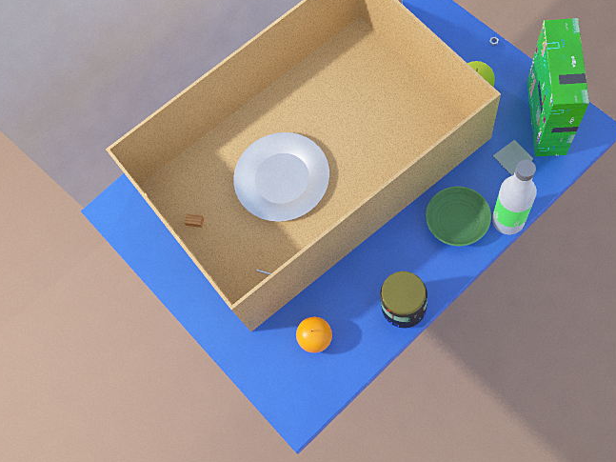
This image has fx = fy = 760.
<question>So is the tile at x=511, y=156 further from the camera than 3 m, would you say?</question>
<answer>nope</answer>
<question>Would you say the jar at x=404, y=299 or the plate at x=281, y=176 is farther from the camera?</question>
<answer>the plate</answer>
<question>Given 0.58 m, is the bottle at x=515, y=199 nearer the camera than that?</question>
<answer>nope</answer>
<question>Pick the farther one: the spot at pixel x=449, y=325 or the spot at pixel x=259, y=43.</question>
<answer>the spot at pixel x=449, y=325</answer>
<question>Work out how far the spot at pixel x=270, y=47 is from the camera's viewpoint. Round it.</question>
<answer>about 1.5 m</answer>
